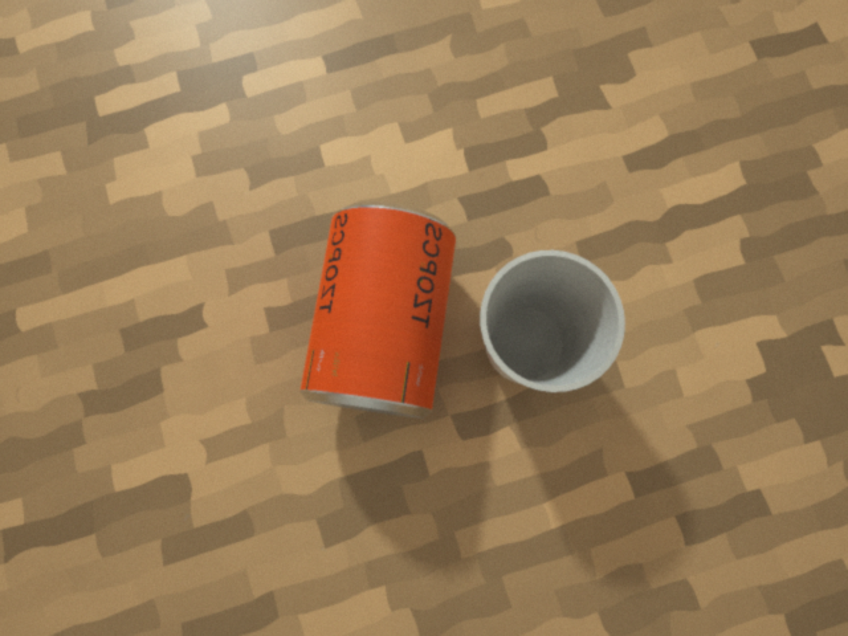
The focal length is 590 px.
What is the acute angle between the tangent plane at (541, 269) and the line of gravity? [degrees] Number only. 8
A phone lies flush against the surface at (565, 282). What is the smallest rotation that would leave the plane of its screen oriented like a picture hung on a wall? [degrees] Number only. 8
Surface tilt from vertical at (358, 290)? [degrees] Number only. 75
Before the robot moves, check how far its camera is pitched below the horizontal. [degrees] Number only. 79
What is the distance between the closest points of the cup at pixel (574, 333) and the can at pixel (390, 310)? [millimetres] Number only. 22
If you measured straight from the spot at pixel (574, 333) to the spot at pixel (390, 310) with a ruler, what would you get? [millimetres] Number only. 117
